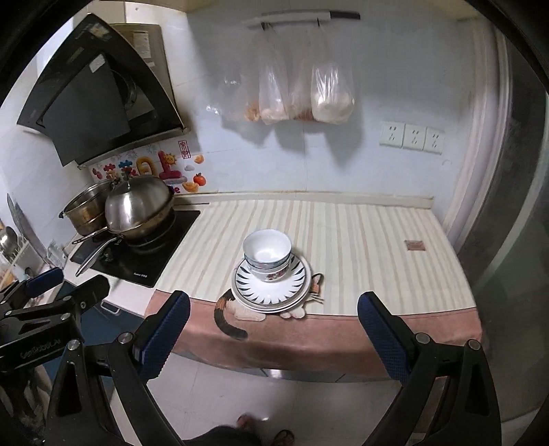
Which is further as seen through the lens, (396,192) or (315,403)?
(315,403)

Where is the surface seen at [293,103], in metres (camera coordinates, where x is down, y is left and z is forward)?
(-0.375, -0.052, 0.527)

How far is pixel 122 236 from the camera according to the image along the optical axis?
0.575m

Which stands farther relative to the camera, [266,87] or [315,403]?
[315,403]

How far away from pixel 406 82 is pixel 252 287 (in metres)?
0.762

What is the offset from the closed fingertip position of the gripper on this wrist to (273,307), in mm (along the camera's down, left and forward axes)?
(131, 4, 335)

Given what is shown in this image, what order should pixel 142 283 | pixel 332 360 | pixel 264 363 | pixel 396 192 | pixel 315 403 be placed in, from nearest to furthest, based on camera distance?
pixel 332 360 < pixel 264 363 < pixel 142 283 < pixel 396 192 < pixel 315 403

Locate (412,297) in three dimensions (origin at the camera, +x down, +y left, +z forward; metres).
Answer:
(0.169, -0.363, 0.456)

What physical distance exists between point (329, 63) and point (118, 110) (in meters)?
0.599

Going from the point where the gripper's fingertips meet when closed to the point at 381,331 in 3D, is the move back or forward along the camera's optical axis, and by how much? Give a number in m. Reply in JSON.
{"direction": "back", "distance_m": 0.047}

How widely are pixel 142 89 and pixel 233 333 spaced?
73.9 cm

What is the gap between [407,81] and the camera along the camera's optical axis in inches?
16.90

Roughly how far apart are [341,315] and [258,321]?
0.648 ft

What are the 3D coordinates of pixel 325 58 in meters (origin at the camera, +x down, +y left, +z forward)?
(-0.462, -0.134, 0.406)

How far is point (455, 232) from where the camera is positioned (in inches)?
23.55

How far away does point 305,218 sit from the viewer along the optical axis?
0.737m

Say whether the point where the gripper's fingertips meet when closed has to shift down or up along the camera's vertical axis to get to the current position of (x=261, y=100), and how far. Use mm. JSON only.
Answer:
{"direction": "up", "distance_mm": 413}

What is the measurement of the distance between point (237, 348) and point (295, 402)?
712 mm

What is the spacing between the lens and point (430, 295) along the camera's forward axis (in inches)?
17.67

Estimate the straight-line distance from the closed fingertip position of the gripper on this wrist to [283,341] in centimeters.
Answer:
36.4

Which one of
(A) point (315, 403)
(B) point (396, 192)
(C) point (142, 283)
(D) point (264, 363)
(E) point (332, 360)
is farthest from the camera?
(A) point (315, 403)

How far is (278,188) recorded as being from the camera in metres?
0.810

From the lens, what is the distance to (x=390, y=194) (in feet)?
2.406

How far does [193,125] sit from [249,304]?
637 mm

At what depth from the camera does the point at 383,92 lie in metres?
0.481

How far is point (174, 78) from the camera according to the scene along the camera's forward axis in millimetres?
528

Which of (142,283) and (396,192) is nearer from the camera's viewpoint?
(142,283)
